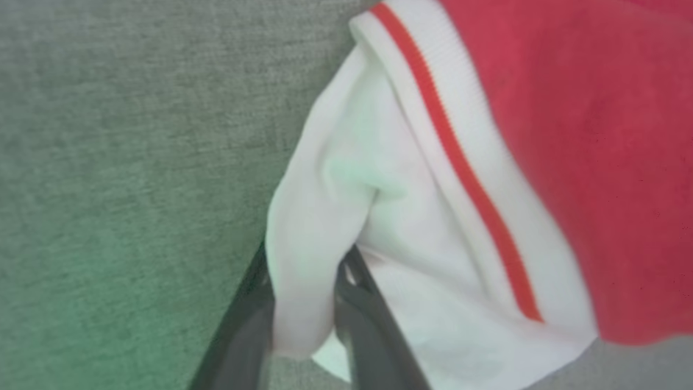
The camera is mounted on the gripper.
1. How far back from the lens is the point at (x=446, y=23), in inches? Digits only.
2.9
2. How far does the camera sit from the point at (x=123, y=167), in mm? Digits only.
73
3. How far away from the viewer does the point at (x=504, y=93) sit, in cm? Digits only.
7.7
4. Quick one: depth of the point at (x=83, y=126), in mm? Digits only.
69
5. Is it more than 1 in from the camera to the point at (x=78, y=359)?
Yes.
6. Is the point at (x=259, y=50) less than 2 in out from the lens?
No.
